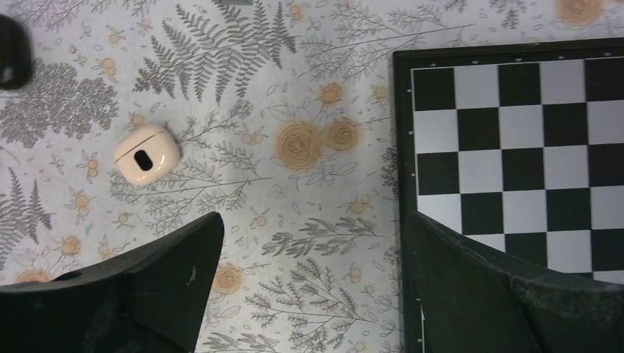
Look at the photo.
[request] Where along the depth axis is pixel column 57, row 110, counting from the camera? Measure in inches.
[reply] 11.8 inches
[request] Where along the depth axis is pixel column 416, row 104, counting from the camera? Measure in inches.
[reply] 10.6 inches
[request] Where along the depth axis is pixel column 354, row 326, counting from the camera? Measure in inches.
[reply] 11.6 inches
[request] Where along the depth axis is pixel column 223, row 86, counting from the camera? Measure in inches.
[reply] 11.6 inches
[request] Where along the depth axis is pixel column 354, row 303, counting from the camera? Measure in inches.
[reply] 11.6 inches
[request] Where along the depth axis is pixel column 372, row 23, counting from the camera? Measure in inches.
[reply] 11.3 inches
